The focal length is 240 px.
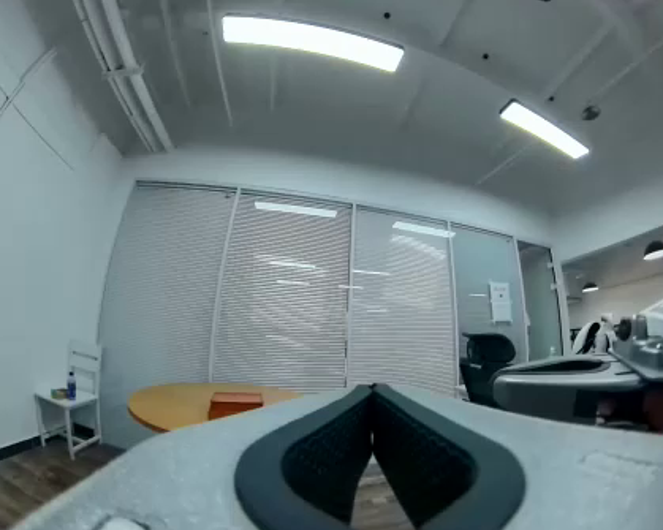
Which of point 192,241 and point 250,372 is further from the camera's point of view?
point 192,241

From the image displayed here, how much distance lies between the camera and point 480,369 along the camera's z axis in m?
0.996

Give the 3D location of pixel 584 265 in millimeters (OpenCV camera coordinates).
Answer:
(3929, -14, 2486)

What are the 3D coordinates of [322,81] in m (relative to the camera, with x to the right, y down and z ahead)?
(-0.175, -2.007, 2.281)

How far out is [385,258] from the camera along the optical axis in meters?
2.246

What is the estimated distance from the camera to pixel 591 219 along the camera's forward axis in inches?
87.40

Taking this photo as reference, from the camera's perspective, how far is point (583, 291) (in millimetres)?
3530

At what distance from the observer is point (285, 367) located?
1.871 meters

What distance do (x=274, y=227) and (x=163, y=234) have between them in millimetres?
1019

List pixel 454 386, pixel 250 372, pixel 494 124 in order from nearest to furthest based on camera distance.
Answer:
pixel 250 372, pixel 454 386, pixel 494 124

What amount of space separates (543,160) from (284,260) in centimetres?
385.5

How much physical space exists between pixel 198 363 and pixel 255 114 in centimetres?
255.9

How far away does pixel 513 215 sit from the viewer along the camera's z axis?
2709 millimetres

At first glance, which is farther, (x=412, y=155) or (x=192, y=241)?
(x=412, y=155)

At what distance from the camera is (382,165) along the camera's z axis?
253.3 cm

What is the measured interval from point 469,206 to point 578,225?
6.572 feet

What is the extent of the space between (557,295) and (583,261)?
2.323 feet

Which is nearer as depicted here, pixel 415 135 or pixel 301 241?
pixel 301 241

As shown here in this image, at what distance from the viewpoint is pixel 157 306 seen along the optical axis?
1848mm

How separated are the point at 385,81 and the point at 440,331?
2.707 metres

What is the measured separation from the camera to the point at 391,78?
6.938ft

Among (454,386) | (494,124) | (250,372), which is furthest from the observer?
(494,124)

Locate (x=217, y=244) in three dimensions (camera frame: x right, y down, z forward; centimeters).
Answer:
(-100.1, -17.9, 206.1)
